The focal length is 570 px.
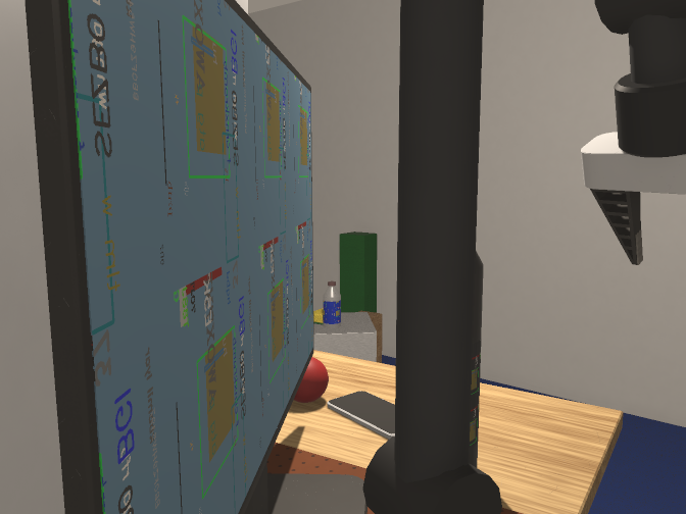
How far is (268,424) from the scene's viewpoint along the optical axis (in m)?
0.483

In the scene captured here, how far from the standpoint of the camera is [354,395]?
83.7 cm

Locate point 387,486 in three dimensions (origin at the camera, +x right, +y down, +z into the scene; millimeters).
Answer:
(30, 152, 375)

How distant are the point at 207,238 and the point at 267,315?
16.8 centimetres

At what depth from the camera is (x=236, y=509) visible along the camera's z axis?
382 mm

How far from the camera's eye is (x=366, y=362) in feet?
3.307

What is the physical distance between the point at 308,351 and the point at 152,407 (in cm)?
47.4

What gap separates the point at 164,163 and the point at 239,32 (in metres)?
0.163

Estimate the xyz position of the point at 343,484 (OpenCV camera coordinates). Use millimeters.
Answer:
(1, 235, 586)

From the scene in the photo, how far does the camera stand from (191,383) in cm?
29.5

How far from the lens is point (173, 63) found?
10.51 inches

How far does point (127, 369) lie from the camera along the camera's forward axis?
0.734 ft

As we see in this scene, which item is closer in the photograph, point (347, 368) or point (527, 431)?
point (527, 431)

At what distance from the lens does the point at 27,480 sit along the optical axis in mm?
358

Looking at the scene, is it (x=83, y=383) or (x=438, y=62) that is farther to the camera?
(x=438, y=62)

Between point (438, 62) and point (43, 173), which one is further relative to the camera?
point (438, 62)

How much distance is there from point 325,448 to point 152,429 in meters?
0.477

